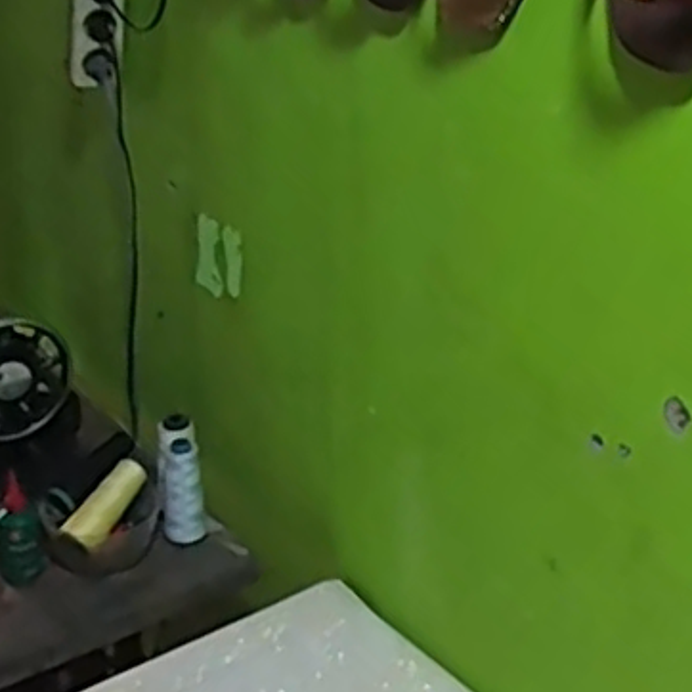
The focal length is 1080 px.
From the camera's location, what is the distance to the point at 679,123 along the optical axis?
64.2 centimetres

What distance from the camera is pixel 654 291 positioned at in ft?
2.29

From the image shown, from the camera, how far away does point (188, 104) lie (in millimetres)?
1116

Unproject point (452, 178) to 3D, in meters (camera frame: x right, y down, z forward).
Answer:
(0.083, -0.131, 0.843)

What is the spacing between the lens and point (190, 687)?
0.96 meters

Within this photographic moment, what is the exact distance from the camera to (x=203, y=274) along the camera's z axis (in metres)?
1.17

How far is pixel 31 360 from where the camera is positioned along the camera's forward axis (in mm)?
1144

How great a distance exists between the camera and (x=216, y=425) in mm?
1246

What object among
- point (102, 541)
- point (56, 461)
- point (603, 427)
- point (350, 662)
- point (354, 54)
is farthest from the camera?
point (56, 461)

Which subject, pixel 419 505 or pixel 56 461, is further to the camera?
pixel 56 461

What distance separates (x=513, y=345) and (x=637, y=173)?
0.645 ft

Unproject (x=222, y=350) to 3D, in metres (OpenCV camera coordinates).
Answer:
(-0.139, 0.005, 1.216)

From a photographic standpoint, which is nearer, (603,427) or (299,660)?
(603,427)

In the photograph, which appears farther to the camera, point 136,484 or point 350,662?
point 136,484

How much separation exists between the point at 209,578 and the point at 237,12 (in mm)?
577

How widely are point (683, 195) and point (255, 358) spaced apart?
61.5 centimetres

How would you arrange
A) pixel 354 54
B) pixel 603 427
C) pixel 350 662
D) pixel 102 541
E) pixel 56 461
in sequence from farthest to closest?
1. pixel 56 461
2. pixel 102 541
3. pixel 350 662
4. pixel 354 54
5. pixel 603 427

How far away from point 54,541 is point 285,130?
0.48m

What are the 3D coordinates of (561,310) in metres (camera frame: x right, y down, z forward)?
(0.154, -0.026, 0.778)

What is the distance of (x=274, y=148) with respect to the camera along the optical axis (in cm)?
103.6

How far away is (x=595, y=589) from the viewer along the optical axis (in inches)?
33.10

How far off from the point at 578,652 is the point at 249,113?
574 mm

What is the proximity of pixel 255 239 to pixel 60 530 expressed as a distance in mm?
357
